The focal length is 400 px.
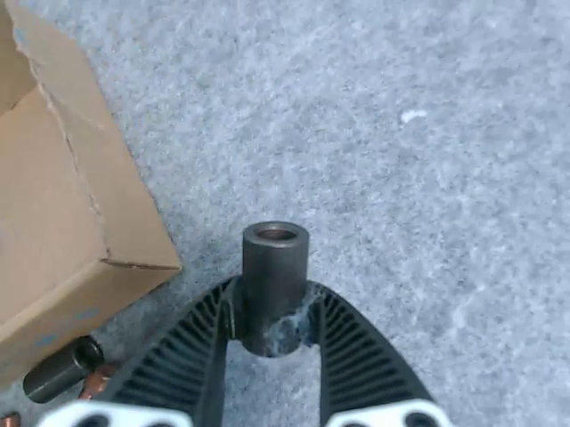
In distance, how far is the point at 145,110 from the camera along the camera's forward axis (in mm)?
215

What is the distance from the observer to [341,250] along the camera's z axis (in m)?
0.174

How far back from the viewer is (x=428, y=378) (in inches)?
6.19

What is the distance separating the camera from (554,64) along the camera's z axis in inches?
6.30

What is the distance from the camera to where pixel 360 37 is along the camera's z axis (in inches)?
7.31

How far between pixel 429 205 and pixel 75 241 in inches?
7.08

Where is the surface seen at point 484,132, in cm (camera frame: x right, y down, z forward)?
(7.7, -3.3, 16.4)

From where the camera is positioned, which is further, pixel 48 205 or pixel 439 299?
pixel 48 205

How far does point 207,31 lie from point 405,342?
180 mm

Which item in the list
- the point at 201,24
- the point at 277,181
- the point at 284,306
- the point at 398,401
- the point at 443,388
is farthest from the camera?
the point at 201,24

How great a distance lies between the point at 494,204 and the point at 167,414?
0.139 m

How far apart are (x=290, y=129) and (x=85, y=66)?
0.126 m

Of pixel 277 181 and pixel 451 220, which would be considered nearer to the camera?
pixel 451 220

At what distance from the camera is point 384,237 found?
0.170m

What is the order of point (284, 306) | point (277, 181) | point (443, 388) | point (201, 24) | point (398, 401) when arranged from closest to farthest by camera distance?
point (398, 401), point (284, 306), point (443, 388), point (277, 181), point (201, 24)

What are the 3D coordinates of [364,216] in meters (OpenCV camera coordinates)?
(0.030, 0.001, 0.174)

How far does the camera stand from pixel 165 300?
196 mm

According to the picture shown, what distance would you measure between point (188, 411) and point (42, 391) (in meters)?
0.158

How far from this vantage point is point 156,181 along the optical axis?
0.679 feet

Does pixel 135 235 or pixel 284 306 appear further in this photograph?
pixel 135 235

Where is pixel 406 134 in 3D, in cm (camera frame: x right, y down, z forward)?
(4.8, -3.4, 17.3)

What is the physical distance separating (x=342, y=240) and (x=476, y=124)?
7.3 cm

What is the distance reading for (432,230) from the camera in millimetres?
165
